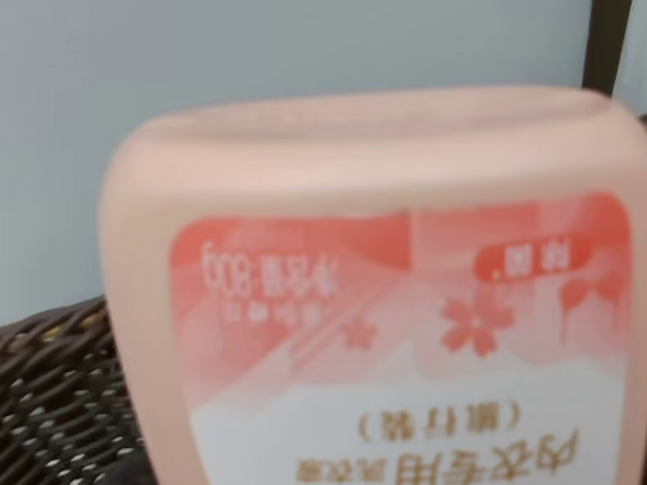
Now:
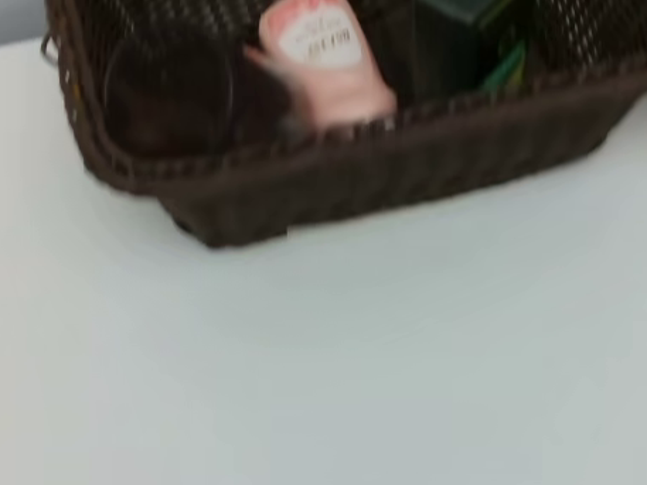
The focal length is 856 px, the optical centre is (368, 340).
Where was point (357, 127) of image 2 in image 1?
out of view
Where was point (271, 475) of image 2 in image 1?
out of view
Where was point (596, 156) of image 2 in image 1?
out of view
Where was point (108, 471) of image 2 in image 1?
out of view
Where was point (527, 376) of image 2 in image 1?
out of view
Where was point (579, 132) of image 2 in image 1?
out of view
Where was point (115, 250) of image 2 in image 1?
out of view
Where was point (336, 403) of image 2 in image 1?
out of view
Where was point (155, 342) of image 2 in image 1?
out of view
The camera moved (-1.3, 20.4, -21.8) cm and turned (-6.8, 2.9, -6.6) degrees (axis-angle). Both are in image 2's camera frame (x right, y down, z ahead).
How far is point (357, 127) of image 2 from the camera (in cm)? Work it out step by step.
Match in image 1: out of view, so can't triangulate
Depth by eye ≈ 38.7 cm
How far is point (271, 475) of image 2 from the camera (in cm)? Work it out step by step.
Match in image 1: out of view, so can't triangulate
Depth by eye ≈ 42.4 cm
